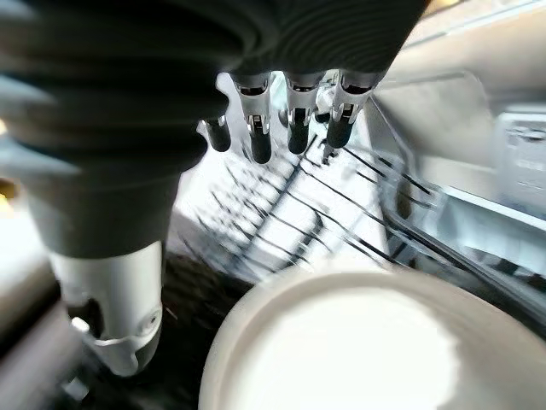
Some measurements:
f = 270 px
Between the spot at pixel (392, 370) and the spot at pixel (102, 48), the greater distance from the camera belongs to the spot at pixel (392, 370).
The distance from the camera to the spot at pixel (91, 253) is 61 mm.
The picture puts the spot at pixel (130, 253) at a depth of 65 mm.
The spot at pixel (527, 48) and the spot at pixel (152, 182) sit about 276 mm from each other.
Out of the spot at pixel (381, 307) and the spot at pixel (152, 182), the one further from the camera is the spot at pixel (381, 307).
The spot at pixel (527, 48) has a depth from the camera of 188 mm.
